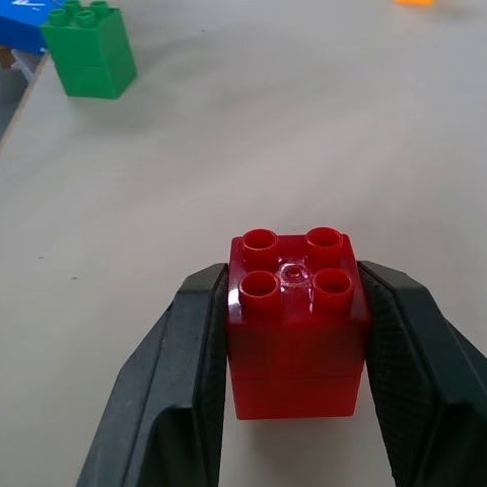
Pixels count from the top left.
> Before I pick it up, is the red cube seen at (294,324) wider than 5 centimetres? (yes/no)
No
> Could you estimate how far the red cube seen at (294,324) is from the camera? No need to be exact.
Approximately 8 centimetres
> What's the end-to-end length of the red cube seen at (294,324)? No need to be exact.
Approximately 5 centimetres
